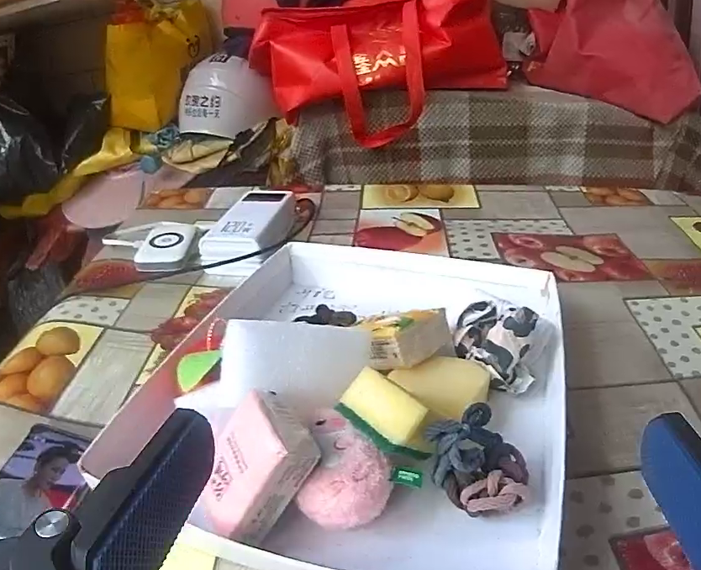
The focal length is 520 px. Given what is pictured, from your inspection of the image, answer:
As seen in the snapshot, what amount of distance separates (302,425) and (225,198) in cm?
51.3

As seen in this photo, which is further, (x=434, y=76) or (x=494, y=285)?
(x=434, y=76)

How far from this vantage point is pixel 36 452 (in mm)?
296

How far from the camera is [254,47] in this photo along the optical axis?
78.8 cm

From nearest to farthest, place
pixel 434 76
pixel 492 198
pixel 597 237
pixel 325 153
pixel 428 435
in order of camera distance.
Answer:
pixel 428 435 → pixel 597 237 → pixel 492 198 → pixel 434 76 → pixel 325 153

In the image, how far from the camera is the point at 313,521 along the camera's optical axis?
0.261 m

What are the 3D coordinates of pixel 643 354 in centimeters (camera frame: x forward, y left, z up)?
(37.4, -23.8, -5.9)

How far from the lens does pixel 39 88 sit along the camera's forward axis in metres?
0.941

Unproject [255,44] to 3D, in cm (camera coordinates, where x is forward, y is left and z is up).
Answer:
(78.4, 16.8, 39.3)

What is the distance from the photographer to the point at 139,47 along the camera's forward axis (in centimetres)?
82.4

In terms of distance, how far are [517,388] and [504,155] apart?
0.567 meters

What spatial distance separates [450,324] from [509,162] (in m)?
0.475

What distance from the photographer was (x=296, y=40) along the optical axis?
767mm

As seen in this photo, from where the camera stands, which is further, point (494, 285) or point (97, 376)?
point (494, 285)

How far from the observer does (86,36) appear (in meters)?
1.034

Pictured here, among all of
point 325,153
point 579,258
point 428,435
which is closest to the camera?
point 428,435

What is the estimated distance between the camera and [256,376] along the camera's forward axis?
0.271 meters

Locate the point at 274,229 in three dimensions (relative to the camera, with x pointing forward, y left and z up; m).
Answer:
(0.556, 0.083, 0.059)

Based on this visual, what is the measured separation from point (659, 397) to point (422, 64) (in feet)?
1.939

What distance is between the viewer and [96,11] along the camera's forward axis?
92.3cm

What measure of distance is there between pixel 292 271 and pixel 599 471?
0.323m

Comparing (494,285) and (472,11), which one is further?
(472,11)

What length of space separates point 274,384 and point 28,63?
46.11 inches
